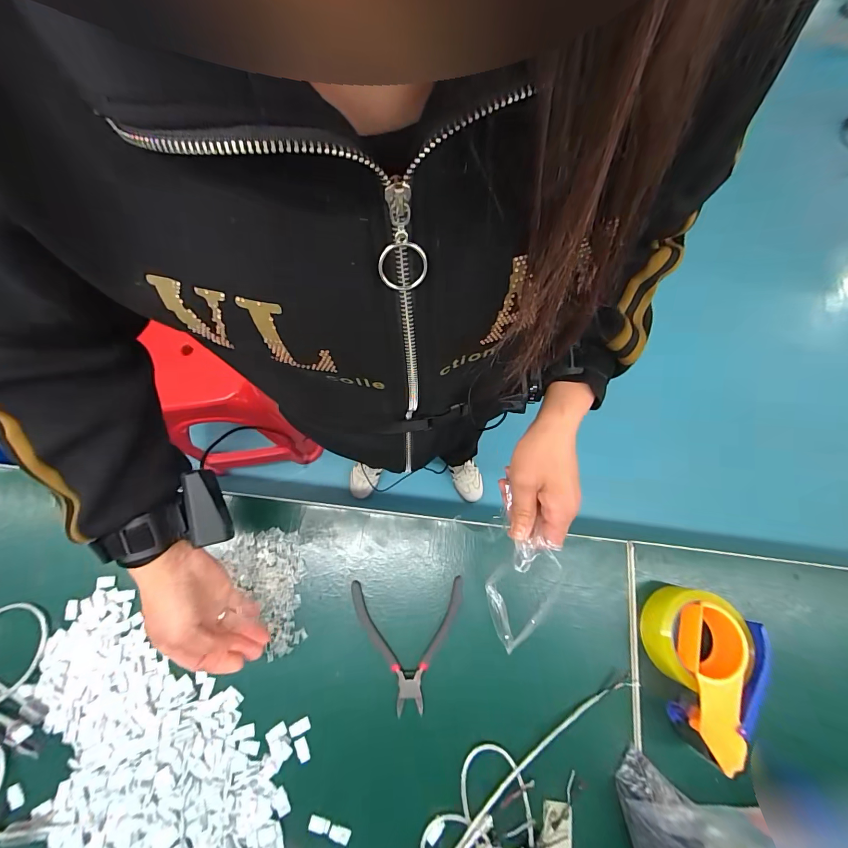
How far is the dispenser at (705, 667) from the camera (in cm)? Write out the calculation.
Edge pixels: (668, 584), (740, 774)
Actual size ≈ 22.8 cm
Size in pixels = √((740 − 668)² + (774 − 584)²) = 203 px
Focal length ≈ 370 px
Depth = focal length × actual size / size in pixels = 370 × 22.8 / 203 = 41.6 cm
